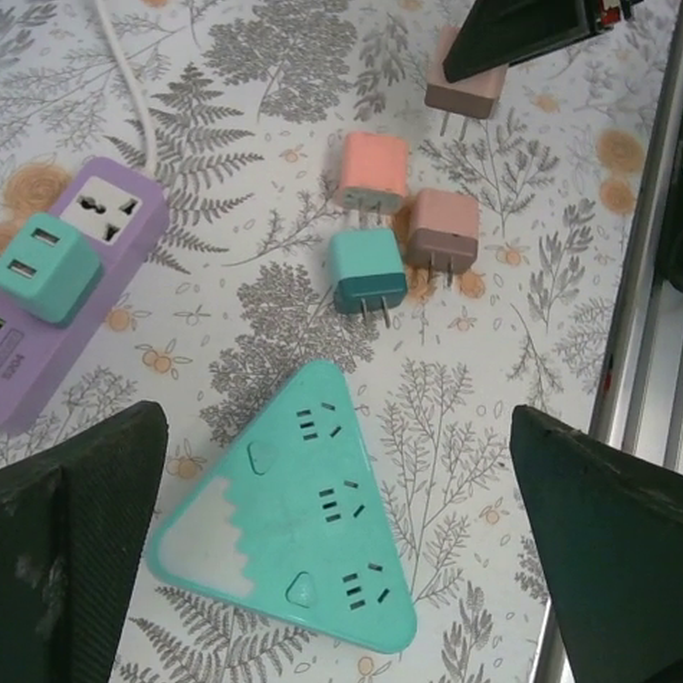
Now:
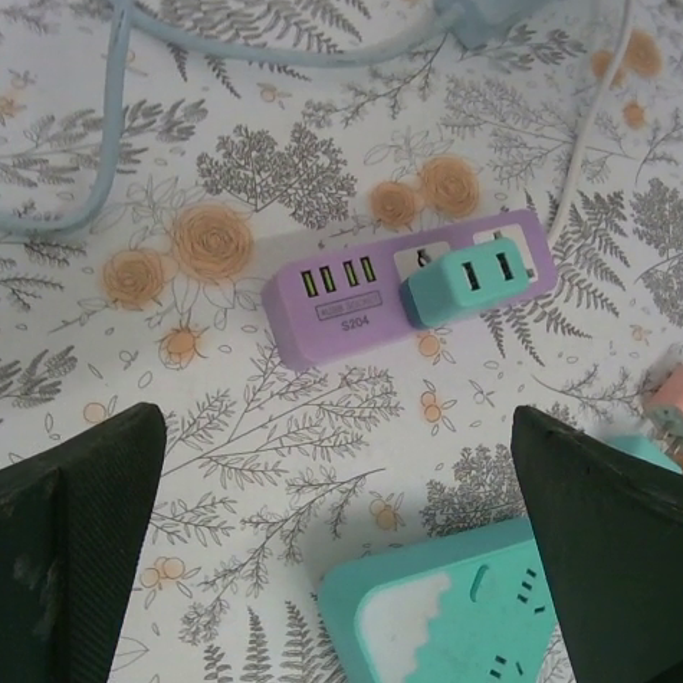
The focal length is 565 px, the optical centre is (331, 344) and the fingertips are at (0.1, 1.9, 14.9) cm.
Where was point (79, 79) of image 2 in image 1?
out of view
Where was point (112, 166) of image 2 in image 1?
out of view
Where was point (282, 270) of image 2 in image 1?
out of view
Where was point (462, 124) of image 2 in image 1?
[10, 135]
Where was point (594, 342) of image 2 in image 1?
[258, 196]
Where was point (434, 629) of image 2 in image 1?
[241, 520]
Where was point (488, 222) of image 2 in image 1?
[68, 195]
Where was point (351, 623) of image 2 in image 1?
[161, 569]
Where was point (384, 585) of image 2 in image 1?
[167, 527]
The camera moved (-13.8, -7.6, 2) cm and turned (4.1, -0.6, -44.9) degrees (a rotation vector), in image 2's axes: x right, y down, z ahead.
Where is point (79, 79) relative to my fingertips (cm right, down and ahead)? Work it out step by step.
In image 1: out of view, so can't triangulate
Estimated depth ≈ 27.2 cm
Right of the camera ≈ -12.2 cm
Down from the camera ≈ -12.9 cm
From the fingertips = (right, down, depth) − fingertips = (-12.2, -12.9, 27.2) − (0.1, 1.9, 14.9) = (-12.3, -14.8, 12.3) cm
Is that point where the fingertips would close? no
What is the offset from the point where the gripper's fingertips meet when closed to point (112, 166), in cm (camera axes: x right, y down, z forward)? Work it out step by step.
In image 1: out of view, so can't triangulate
Estimated depth ≈ 26.2 cm
Right of the camera ≈ -10.2 cm
Down from the camera ≈ -8.4 cm
From the fingertips = (right, down, depth) − fingertips = (-10.2, -8.4, 26.2) − (0.1, 1.9, 14.9) = (-10.3, -10.3, 11.3) cm
Is that point where the fingertips would close? no
